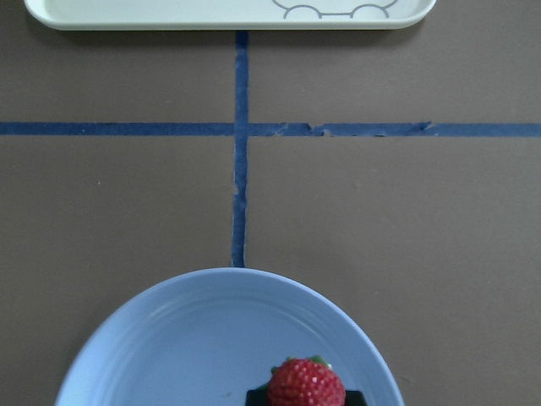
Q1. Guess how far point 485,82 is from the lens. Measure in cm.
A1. approx. 28.3 cm

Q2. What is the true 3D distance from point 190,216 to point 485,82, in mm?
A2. approx. 233 mm

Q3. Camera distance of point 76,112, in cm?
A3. approx. 28.7 cm

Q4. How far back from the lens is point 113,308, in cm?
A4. approx. 25.9 cm

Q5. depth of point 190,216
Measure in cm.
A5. approx. 27.0 cm

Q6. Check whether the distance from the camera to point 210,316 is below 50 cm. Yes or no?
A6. yes

